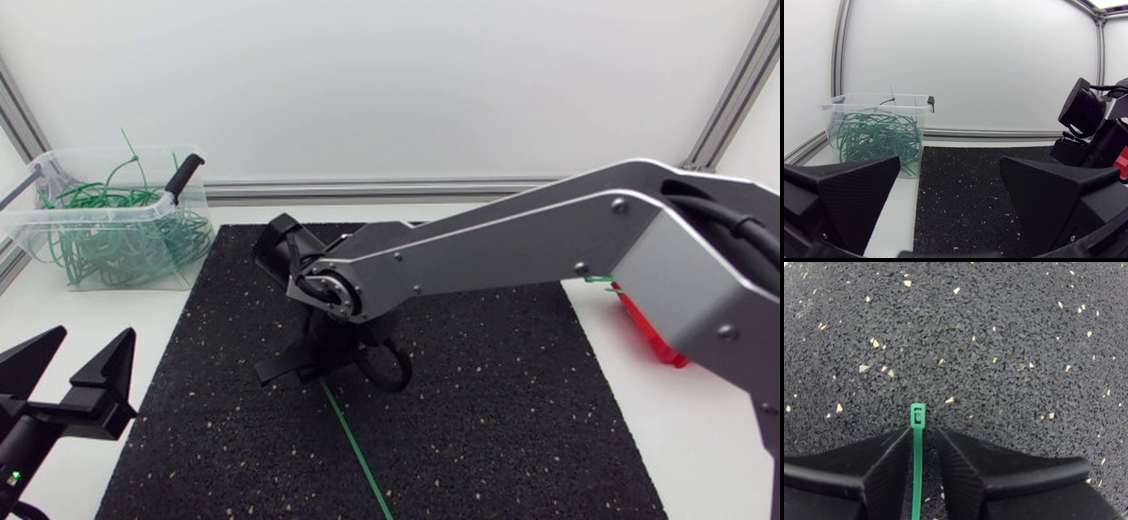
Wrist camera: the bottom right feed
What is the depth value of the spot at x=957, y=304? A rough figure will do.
13 centimetres
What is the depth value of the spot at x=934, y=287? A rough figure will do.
13 centimetres
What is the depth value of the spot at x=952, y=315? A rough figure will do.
13 centimetres
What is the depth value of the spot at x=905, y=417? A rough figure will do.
12 centimetres
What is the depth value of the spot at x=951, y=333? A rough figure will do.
13 centimetres
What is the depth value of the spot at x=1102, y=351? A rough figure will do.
13 centimetres
